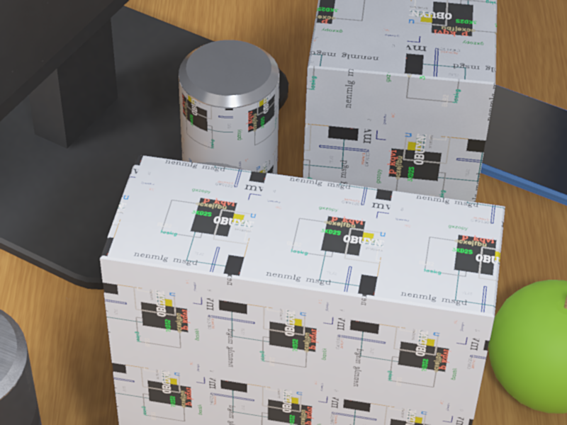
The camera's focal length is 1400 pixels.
- Tell me the distance between the camera and the spot at (113, 340). [millimetres] Just the number.
= 589
- Can you tell me which is farther away, the spot at (436, 411) or the spot at (526, 195)?
= spot at (526, 195)
- Tell me how far into the scene the spot at (152, 152) sits, measured from the camera. [millimetres] Just the number.
= 870
- From the camera's point of view, is the spot at (426, 98) or the spot at (268, 39) farther away?
= spot at (268, 39)
